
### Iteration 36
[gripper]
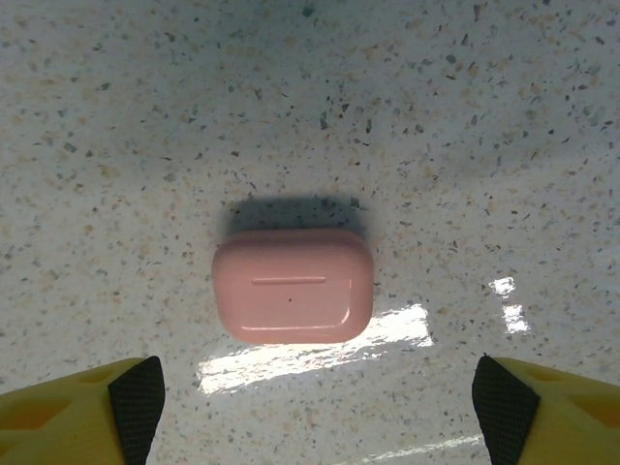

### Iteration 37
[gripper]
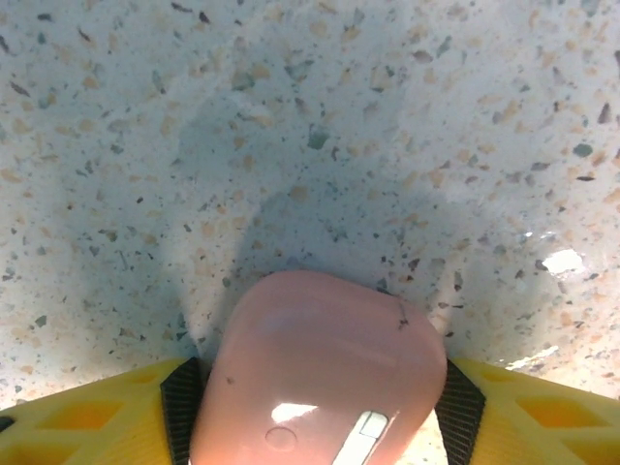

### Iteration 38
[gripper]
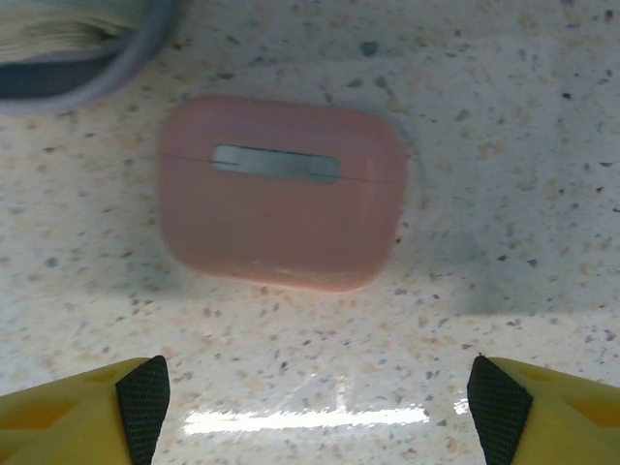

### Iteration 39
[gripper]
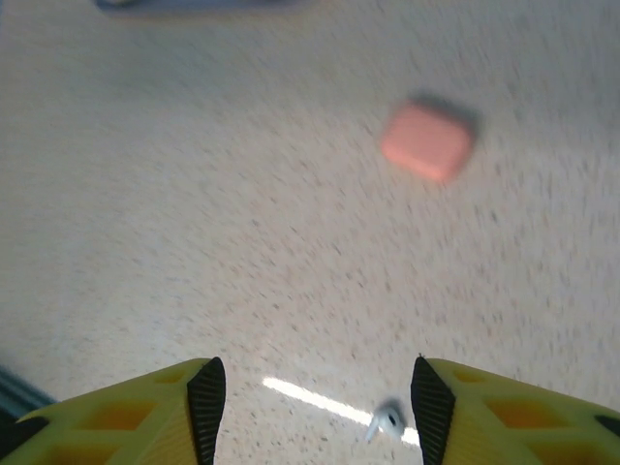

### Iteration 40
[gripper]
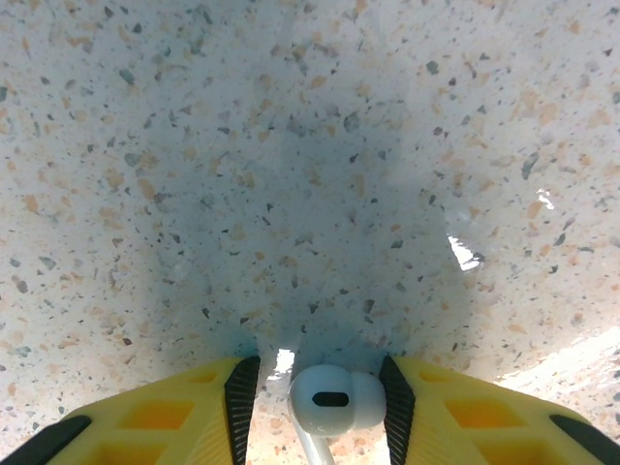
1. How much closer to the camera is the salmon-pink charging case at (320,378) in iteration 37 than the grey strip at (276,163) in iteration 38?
1.1 inches.
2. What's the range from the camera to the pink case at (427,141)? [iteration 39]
Approx. 9.9 inches.
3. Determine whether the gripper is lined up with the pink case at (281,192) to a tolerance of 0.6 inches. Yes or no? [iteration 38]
No.
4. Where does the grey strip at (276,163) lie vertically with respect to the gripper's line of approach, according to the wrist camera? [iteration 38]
1.8 inches up.
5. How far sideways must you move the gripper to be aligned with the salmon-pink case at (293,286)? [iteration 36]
0.3 inches left.
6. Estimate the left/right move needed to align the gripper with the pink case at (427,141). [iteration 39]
3.0 inches right.
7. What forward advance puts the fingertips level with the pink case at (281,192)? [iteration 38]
Approx. 1.0 inches.
